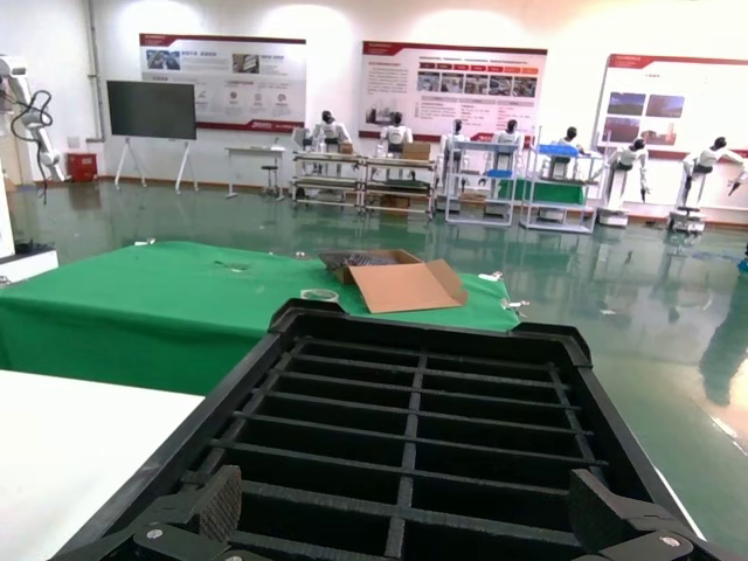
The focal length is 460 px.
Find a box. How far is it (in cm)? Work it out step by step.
Location: (411, 285)
Endpoints: (355, 283), (457, 275)
Size in pixels = √((457 - 355)² + (283 - 275)²) = 102 px
Actual size ≈ 27.2 cm
Distance from the camera = focal length × actual size / size in pixels = 460 × 27.2 / 102 = 122.7 cm
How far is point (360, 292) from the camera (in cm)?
118.3
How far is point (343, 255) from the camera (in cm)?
134.2
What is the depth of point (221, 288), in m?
1.151
